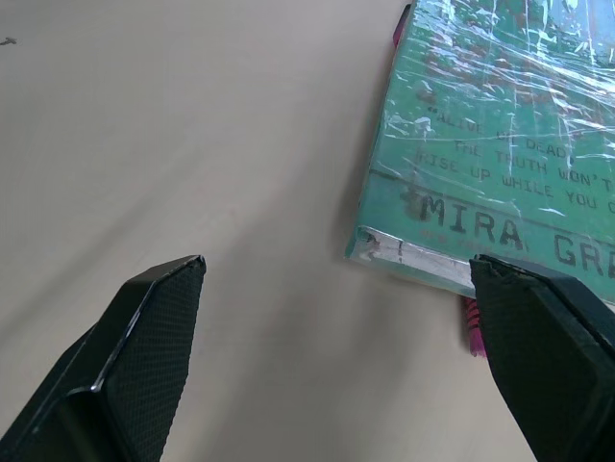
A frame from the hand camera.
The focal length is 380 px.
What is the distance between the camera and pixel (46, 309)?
Around 149 millimetres.
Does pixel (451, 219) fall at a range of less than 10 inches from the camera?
yes
